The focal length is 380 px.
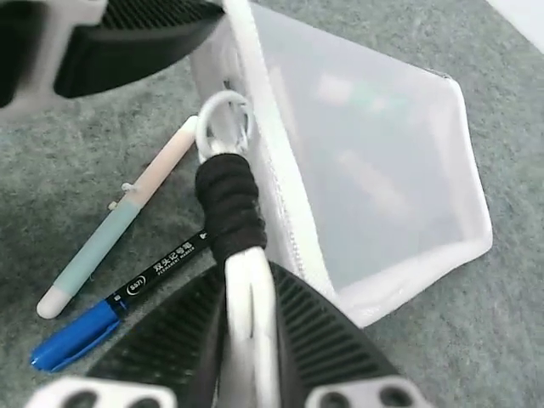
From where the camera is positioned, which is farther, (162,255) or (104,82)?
(162,255)

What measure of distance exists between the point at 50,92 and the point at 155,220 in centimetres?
13.8

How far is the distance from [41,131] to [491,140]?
1.103 ft

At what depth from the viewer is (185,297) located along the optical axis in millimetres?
105

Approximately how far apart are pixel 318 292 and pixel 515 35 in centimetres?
42.2

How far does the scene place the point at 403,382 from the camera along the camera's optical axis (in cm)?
7.8

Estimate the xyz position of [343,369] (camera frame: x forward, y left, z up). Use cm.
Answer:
(8.5, -1.4, -3.6)

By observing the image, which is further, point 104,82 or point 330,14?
point 330,14

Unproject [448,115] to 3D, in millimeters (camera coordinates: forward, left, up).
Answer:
(285, -124, 66)

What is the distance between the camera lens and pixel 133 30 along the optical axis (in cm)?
9.8

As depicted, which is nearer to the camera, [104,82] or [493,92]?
[104,82]

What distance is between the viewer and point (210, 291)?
0.354 feet

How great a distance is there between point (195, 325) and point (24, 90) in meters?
0.068

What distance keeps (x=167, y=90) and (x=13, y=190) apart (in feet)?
0.365

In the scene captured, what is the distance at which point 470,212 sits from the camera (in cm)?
27.3

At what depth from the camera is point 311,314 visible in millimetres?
103

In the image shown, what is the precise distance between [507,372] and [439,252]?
8.3 centimetres

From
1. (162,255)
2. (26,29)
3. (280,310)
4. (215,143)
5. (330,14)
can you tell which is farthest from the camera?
(330,14)

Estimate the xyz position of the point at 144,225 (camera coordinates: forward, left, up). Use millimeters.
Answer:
(219, 77, -12)

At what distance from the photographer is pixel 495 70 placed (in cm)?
36.6

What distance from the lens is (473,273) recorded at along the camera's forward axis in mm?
262

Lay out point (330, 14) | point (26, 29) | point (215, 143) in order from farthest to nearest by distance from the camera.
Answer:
1. point (330, 14)
2. point (215, 143)
3. point (26, 29)

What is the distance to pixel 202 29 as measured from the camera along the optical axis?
0.128 meters
